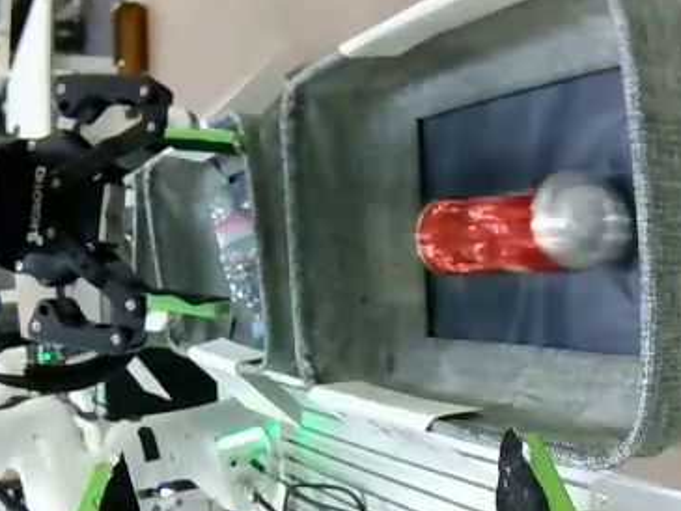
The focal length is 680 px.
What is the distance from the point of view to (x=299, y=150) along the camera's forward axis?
480 mm

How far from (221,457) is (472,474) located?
49.5cm

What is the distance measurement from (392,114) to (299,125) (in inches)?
2.78

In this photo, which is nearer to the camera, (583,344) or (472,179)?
(583,344)

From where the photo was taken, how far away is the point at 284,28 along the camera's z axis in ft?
2.193

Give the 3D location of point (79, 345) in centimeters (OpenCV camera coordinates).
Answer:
(-13.4, 4.6, 33.2)

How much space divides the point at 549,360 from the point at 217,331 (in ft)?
1.594

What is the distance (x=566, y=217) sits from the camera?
1.071ft

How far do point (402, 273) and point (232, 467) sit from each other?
0.664m

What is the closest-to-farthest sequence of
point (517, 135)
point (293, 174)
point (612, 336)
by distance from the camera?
point (612, 336) → point (517, 135) → point (293, 174)

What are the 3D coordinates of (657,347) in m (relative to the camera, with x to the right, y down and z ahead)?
(0.122, 0.033, 0.240)

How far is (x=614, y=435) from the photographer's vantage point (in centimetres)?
31.2

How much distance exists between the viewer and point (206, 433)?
3.431 feet

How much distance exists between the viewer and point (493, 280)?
0.447m

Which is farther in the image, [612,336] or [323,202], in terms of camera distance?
[323,202]

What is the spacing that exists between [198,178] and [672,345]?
63.4cm

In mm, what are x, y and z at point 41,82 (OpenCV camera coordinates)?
(-962, -579, 2038)

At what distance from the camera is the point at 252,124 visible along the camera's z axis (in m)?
0.537

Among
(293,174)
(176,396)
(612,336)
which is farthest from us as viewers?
(176,396)

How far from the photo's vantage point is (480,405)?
0.399 meters

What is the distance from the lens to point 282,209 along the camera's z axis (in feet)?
1.783

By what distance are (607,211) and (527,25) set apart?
11.4 cm

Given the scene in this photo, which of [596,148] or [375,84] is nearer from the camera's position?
[596,148]
